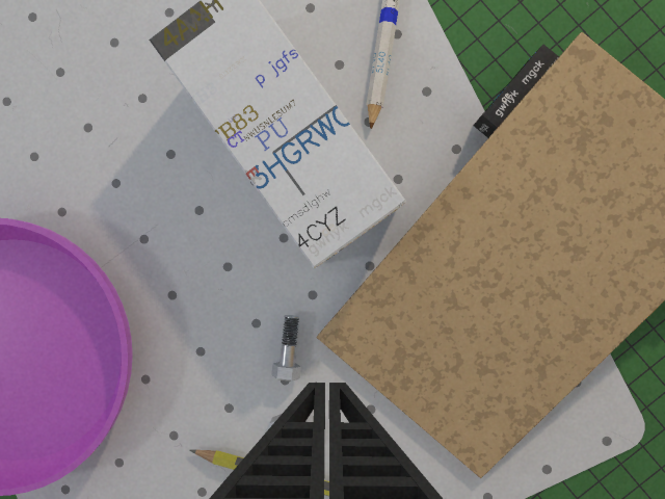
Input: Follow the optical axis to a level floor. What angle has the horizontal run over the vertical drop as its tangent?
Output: 3 degrees
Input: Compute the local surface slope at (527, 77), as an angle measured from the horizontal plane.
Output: 0 degrees
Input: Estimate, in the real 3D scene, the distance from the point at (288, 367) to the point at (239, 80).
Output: 136 millimeters
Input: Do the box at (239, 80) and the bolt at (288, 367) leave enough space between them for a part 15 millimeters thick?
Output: Yes
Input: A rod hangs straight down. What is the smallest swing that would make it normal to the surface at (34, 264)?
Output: 0 degrees
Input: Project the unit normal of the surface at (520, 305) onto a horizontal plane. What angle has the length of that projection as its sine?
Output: 9 degrees
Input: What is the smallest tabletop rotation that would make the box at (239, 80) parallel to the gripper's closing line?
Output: 54 degrees
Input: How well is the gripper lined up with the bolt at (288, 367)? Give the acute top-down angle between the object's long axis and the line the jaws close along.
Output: 85 degrees
